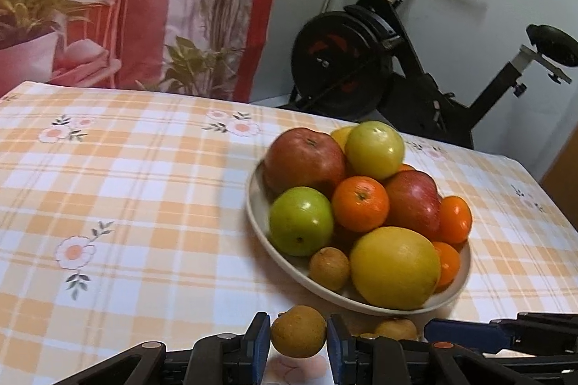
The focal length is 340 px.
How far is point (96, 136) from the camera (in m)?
0.297
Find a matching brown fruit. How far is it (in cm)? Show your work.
Position in the image: (298, 331)
Endpoints: (298, 305), (298, 358)
Apparent size = 358 - 305 = 53 px
Actual size ≈ 2.4 cm
Distance from the camera = focal length × actual size / apparent size = 340 × 2.4 / 53 = 15.4 cm
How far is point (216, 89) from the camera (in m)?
0.849
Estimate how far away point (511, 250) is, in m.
0.332
